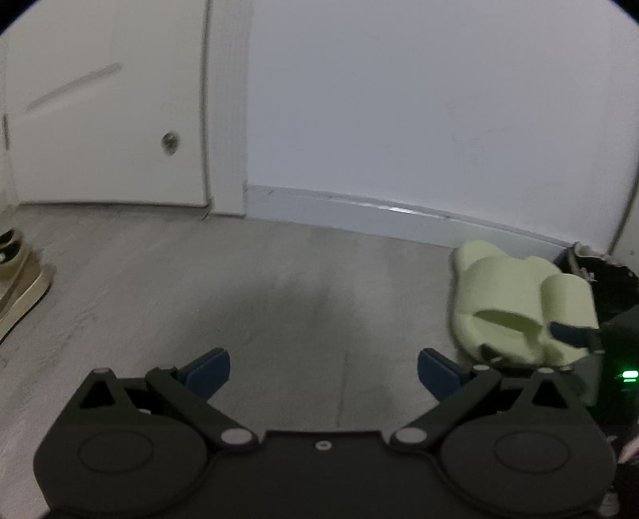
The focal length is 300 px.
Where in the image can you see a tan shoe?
(20, 280)

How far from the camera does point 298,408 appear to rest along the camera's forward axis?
21.9cm

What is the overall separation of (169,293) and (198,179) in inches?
9.00

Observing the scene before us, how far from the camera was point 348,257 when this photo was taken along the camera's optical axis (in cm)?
40.6

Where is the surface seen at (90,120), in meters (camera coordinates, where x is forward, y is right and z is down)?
(0.396, -0.465, -0.299)

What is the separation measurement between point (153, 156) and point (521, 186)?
2.049 ft

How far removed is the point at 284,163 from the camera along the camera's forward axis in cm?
43.3

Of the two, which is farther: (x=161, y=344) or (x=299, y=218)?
(x=299, y=218)

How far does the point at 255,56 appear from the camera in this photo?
34.3 cm

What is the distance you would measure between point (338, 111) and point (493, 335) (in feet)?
1.149

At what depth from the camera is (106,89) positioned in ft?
1.187

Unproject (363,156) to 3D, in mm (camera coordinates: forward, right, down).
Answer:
(413, 56, -169)

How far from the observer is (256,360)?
0.255 metres

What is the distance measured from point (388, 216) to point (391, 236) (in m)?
0.034

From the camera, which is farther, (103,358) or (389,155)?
(389,155)

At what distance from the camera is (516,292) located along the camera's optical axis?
0.891 ft

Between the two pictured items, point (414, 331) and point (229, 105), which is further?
point (229, 105)

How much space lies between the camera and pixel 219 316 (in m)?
0.294
